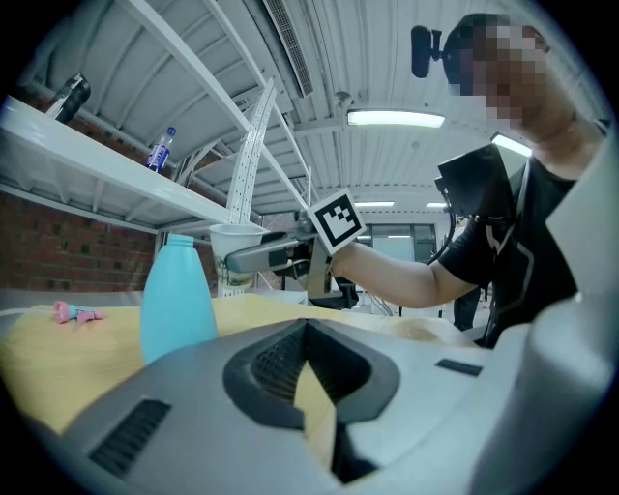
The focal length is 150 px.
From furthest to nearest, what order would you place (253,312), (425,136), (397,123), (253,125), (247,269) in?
(425,136) → (397,123) → (253,125) → (253,312) → (247,269)

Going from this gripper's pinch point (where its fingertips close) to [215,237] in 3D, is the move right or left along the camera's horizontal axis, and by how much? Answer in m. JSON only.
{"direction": "left", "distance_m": 0.126}

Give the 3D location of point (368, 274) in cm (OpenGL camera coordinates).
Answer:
(9.8, -4.4, -23.2)

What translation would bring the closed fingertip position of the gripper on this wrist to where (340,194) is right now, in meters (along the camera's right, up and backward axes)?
(0.033, 0.121, -0.069)

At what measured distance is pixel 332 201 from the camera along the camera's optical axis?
17.6cm

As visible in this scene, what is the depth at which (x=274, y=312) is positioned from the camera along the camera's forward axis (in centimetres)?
34.6

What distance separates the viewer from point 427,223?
4056mm

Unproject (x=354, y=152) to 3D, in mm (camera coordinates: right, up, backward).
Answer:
(784, 1654, -2202)

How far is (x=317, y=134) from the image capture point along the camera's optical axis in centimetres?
188.4

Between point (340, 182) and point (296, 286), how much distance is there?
248.7cm

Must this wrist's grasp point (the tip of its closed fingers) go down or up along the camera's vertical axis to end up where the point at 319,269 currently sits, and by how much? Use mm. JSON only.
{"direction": "up", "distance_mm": 25}

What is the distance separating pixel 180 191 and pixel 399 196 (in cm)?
440.5

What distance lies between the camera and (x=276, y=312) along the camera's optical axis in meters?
0.347

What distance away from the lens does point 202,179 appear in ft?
2.633

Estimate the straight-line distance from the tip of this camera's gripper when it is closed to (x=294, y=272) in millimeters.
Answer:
119

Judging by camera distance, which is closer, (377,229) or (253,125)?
(253,125)

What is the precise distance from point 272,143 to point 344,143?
1598 mm

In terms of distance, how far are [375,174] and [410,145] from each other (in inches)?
38.02

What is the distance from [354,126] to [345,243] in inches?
75.10

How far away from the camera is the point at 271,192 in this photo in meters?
1.052

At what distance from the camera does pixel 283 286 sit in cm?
222.3

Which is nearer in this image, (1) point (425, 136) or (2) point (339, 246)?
(2) point (339, 246)

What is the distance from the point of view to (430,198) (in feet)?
10.571

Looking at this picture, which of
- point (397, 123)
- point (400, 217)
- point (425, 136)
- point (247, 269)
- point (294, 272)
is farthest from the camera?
point (400, 217)

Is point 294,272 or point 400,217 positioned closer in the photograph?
point 294,272

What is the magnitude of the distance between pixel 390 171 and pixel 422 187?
44.20 inches

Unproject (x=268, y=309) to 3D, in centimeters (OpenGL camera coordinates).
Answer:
(-10.8, -16.5, -36.3)
